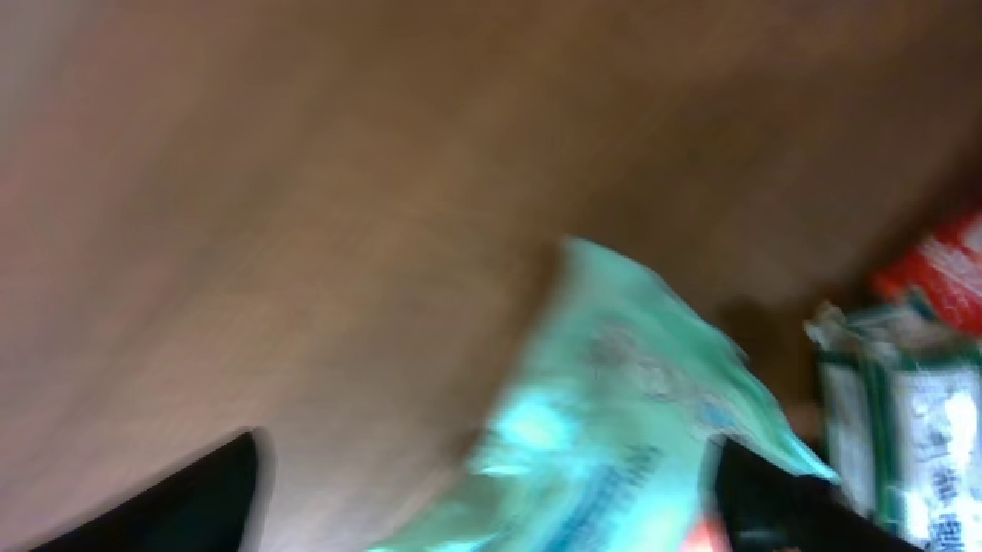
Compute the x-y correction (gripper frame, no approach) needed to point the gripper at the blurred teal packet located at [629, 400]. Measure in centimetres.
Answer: 4.6 centimeters right, 3.4 centimeters down
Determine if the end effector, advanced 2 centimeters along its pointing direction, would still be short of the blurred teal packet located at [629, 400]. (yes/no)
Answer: yes
